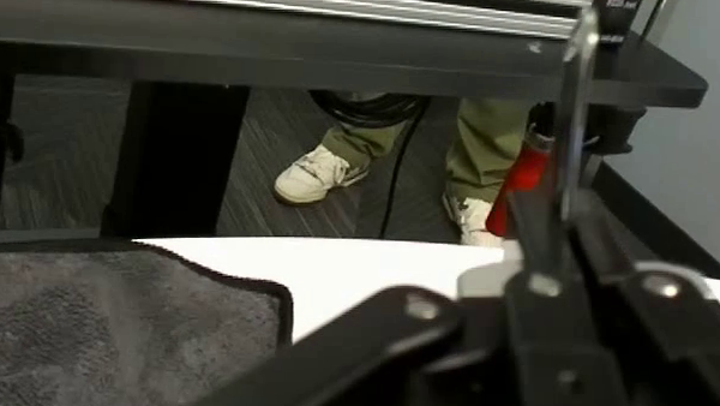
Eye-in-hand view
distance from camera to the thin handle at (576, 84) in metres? ~0.176 metres
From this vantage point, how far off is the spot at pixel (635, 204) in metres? ~2.173 metres
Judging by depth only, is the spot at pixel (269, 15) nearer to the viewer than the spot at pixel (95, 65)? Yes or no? no
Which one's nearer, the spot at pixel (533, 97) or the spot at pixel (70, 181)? the spot at pixel (533, 97)
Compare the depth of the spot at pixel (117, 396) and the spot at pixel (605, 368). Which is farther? the spot at pixel (117, 396)
